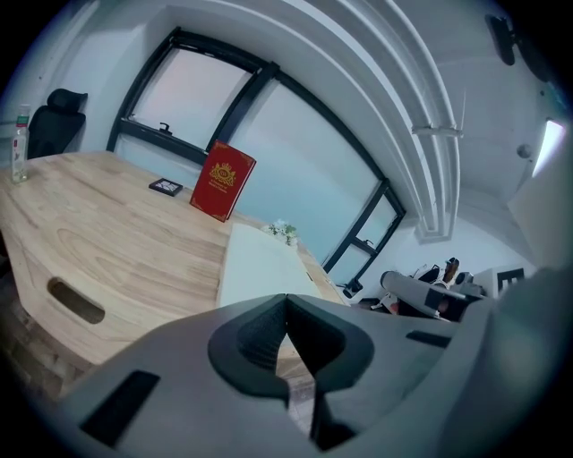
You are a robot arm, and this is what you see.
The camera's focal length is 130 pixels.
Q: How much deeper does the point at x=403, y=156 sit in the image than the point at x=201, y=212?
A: 54.7 cm.
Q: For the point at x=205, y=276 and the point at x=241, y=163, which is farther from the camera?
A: The point at x=241, y=163.
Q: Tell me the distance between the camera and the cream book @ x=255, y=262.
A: 28.4 cm.
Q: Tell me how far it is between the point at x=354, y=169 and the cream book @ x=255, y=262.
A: 146.6 cm.
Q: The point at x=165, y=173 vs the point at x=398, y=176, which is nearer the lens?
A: The point at x=165, y=173.
